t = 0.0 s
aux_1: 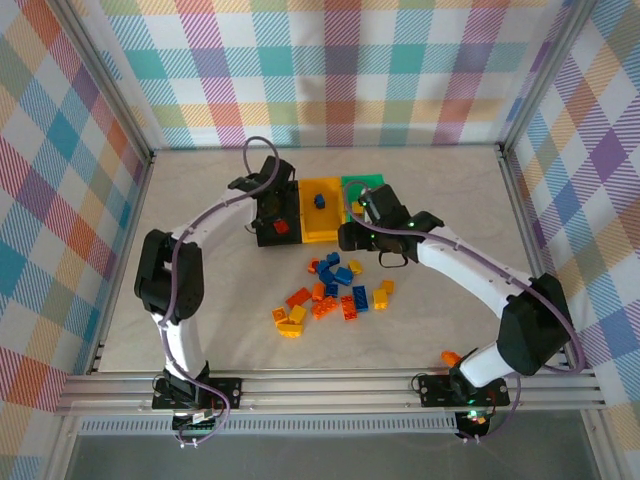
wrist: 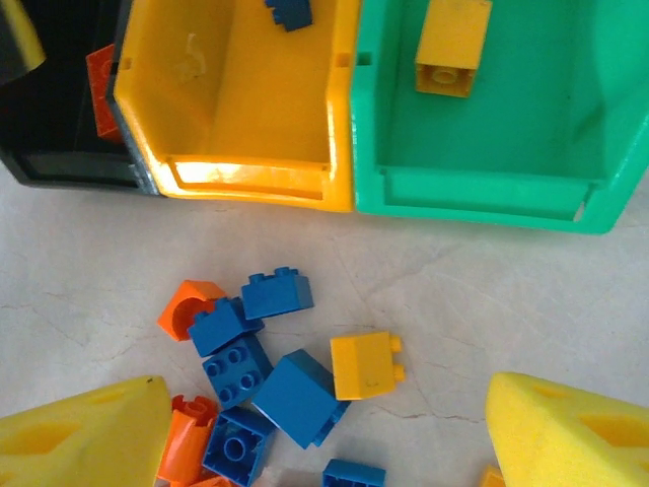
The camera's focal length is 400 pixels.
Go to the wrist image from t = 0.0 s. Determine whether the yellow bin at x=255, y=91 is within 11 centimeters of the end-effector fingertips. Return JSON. {"result": false}
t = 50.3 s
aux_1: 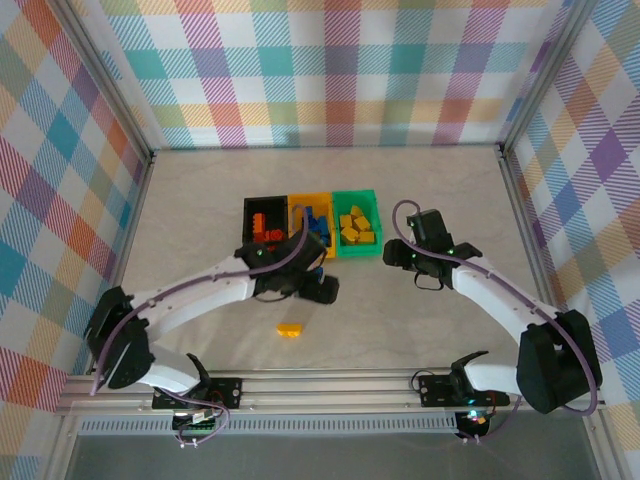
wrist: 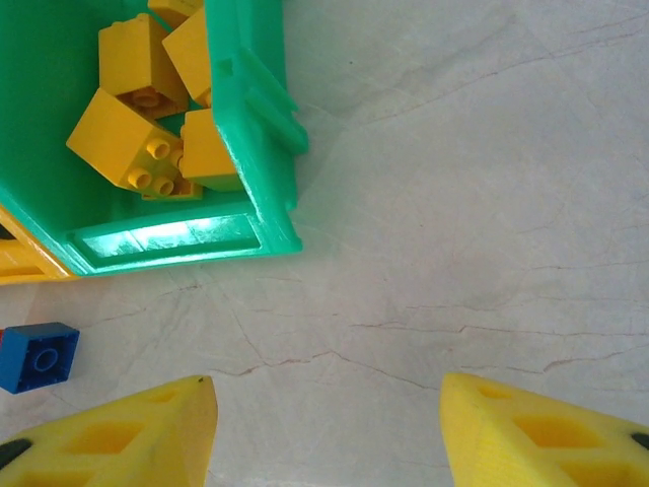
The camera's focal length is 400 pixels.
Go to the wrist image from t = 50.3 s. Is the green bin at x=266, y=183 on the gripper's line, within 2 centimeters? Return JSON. {"result": false}
